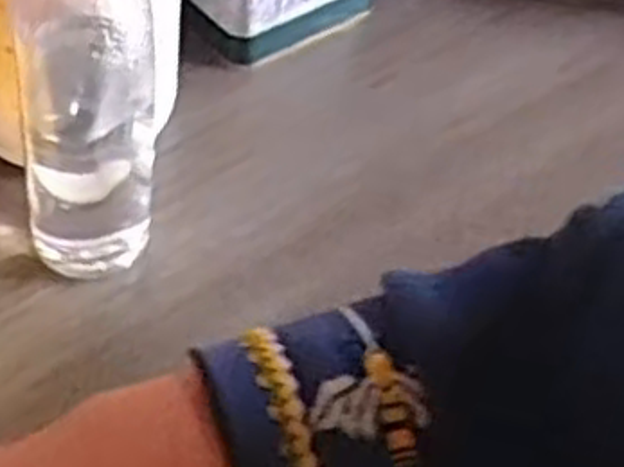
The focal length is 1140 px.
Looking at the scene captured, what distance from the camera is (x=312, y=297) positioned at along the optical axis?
21.11 inches

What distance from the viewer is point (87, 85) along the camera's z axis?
0.487m

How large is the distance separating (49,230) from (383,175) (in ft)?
0.584

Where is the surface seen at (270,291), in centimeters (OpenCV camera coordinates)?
(-1.9, 2.7, 53.1)

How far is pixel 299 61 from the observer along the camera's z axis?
0.644 m

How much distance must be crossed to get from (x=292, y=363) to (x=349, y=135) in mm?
250

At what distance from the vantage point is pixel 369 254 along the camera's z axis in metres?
0.558

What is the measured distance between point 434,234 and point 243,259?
0.094m

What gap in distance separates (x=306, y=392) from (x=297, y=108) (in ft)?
0.868

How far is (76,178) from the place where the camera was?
0.493 meters

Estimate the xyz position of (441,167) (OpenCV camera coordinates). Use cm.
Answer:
(6.2, -3.2, 60.8)

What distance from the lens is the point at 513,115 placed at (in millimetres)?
638

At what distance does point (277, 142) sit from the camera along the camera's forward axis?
591mm

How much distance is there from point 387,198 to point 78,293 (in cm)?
16.5

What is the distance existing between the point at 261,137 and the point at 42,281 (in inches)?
5.60

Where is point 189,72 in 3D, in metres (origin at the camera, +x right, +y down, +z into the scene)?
(-0.065, -0.085, 0.610)

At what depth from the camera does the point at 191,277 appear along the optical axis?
1.730 ft

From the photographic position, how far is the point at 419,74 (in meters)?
0.641
